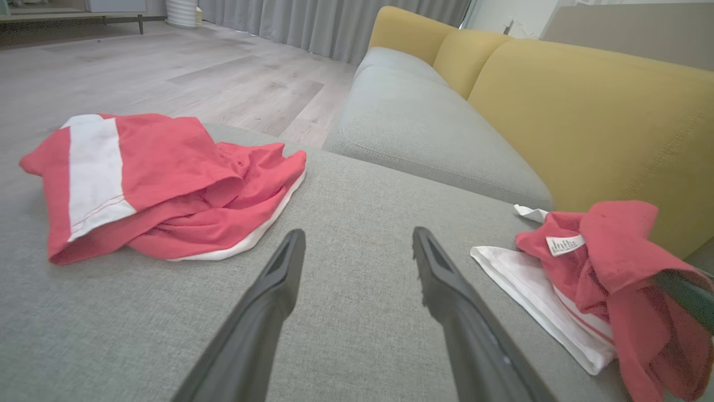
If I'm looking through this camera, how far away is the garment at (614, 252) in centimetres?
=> Roughly 20.9 centimetres
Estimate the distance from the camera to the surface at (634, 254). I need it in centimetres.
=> Roughly 19.7 centimetres
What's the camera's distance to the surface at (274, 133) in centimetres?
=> Roughly 125.8 centimetres
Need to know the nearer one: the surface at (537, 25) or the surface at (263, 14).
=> The surface at (537, 25)
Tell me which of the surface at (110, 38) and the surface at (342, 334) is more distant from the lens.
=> The surface at (110, 38)
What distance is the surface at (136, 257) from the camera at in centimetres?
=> Roughly 19.3 centimetres
